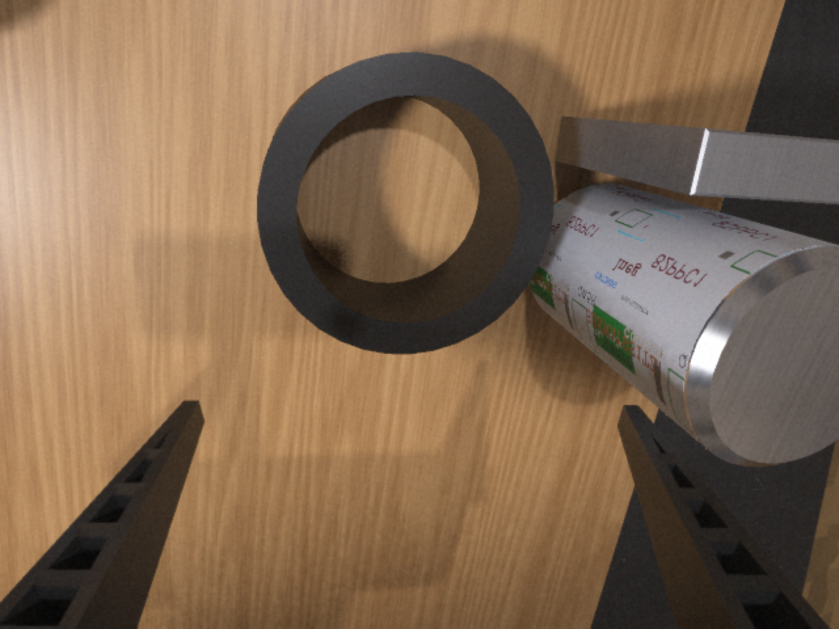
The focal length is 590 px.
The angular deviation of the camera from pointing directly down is 24 deg.
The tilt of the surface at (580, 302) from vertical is 0 deg.
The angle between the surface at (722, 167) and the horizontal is 0 deg.
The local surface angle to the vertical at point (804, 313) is 90 deg.
